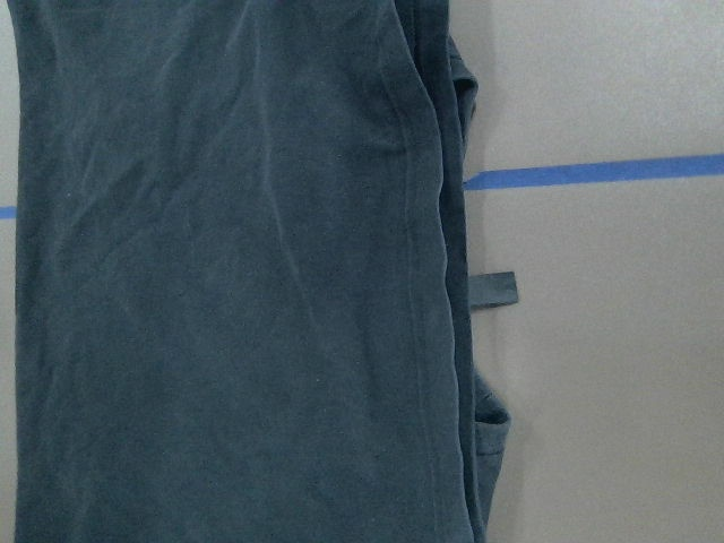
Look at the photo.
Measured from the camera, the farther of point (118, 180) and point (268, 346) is point (118, 180).
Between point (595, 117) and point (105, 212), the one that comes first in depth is point (595, 117).
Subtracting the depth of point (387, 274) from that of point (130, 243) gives 3 in.
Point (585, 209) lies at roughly 10 in from the camera.
